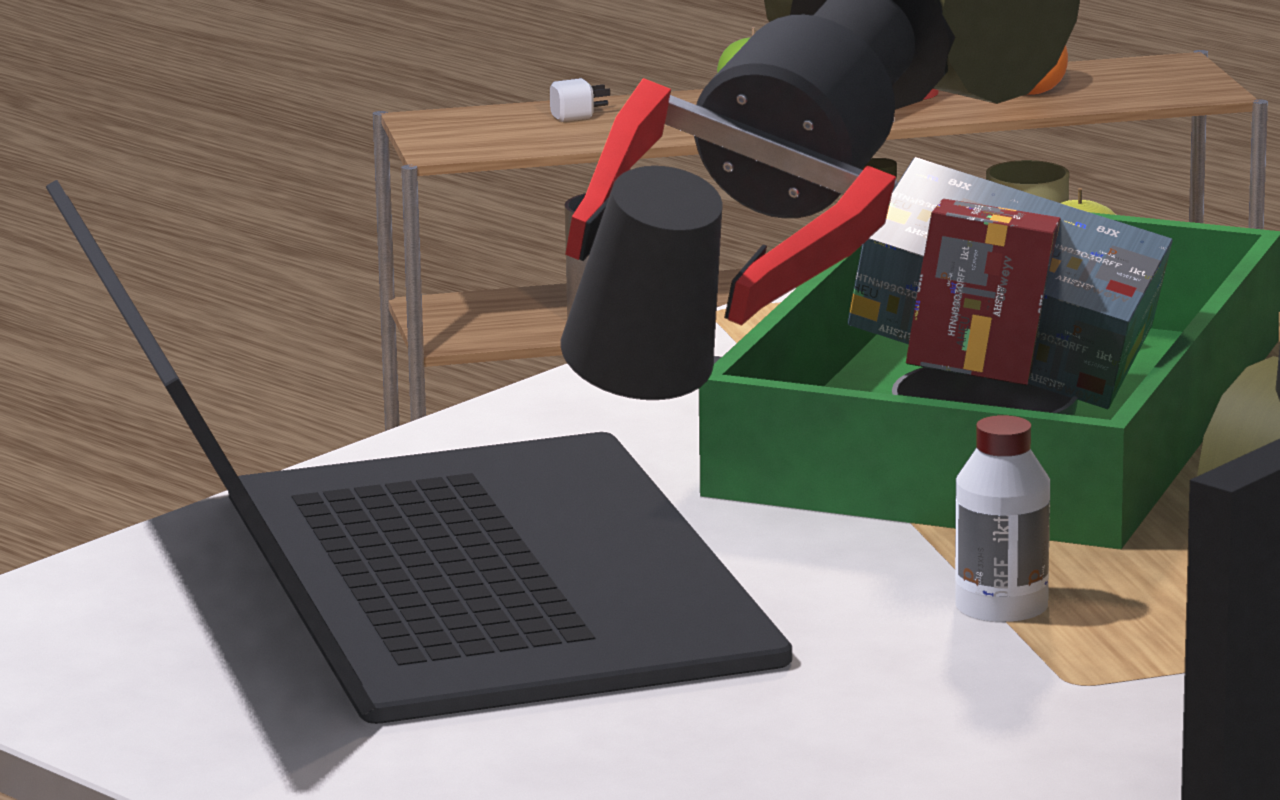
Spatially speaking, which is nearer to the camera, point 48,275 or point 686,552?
point 686,552

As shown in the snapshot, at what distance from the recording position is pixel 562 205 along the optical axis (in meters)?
6.283

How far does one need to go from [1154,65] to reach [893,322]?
123.8 centimetres

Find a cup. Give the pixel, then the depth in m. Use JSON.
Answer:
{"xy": [649, 288], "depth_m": 1.969}

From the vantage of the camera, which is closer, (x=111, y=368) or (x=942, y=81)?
(x=942, y=81)

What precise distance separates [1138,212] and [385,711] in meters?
3.925

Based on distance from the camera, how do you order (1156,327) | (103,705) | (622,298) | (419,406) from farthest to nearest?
(419,406) → (1156,327) → (103,705) → (622,298)

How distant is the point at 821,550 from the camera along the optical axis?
103.02 inches

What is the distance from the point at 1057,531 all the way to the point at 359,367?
3.113 m

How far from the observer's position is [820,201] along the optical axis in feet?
6.897

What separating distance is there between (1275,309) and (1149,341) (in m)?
0.084

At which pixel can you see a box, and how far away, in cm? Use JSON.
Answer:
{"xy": [982, 290], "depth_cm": 266.1}

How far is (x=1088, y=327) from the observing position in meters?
2.678

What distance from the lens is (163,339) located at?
5785 millimetres

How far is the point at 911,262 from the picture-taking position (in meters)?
2.699

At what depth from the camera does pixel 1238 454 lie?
8.001 feet

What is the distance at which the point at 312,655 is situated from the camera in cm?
248.6

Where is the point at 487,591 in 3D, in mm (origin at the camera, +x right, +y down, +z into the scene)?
(-86, 107, 2534)

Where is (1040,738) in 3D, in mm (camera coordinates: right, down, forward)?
(210, 177, 2368)
